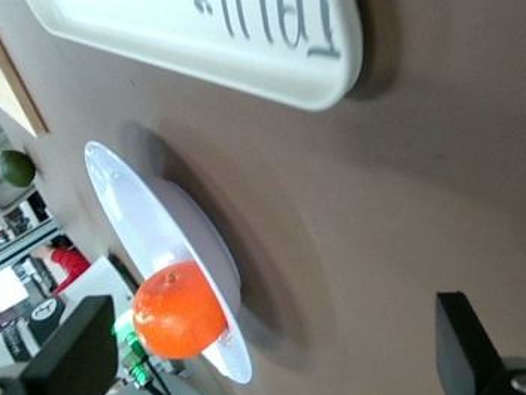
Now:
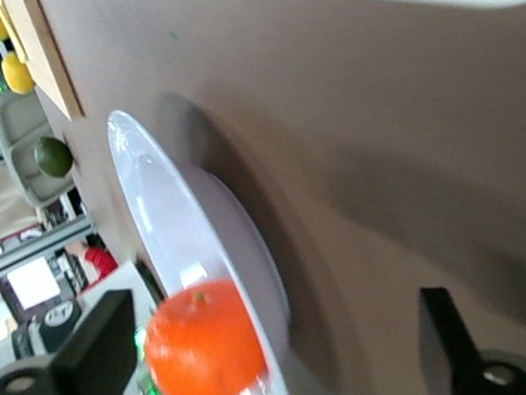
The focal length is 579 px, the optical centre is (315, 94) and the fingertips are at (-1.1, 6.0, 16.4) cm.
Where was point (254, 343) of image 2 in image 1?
[216, 305]
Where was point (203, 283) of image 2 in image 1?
[172, 265]
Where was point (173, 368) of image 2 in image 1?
[156, 330]
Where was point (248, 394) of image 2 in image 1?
[213, 342]
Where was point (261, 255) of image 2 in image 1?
[215, 241]
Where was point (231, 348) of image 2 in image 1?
[199, 310]
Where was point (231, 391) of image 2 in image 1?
[201, 341]
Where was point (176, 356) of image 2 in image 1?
[158, 321]
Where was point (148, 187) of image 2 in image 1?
[121, 197]
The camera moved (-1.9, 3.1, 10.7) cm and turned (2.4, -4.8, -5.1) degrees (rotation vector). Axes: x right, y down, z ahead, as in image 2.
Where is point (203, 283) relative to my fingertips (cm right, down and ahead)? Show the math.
Match in image 1: (172, 265)
Lens distortion: small
Corrected for the turn = (172, 265) rotated by (-2.4, 4.8, 5.1) degrees = (205, 277)
Parallax in y = 277 - 283 = -6 px, too small to triangulate
Depth: about 34.2 cm
Right of the camera = (x - centre x) * depth / focal length = (203 - 315) * 34.2 / 579 = -6.6 cm
Down from the camera = (y - centre y) * depth / focal length = (283 - 94) * 34.2 / 579 = 11.2 cm
From the fingertips = (right, down, depth) - fingertips = (-6.6, 11.2, 34.2) - (-1.1, 6.0, 16.4) = (-5.5, 5.2, 17.8) cm
Between the fingers? no
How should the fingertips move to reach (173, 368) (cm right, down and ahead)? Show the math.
Match in image 1: (156, 330)
Lens distortion: small
Corrected for the turn = (156, 330) rotated by (-2.4, 4.8, 5.1) degrees = (184, 340)
Parallax in y = 340 - 368 = -28 px
Pixels from centre = 340 - 94 = 246 px
Depth = (focal length * move down - pixels from centre * move ahead) / parallax = (579 * 3.1 - 246 * 10.7) / (-28) = (1794.9 - 2632.2) / (-28) = -837.3 / (-28) = 29.9 cm
Right of the camera = (x - centre x) * depth / focal length = (173 - 315) * 29.9 / 579 = -7.3 cm
Down from the camera = (y - centre y) * depth / focal length = (368 - 94) * 29.9 / 579 = 14.1 cm
From the fingertips = (right, down, depth) - fingertips = (-7.3, 14.1, 29.9) - (-1.1, 6.0, 16.4) = (-6.2, 8.1, 13.5) cm
Between the fingers? no
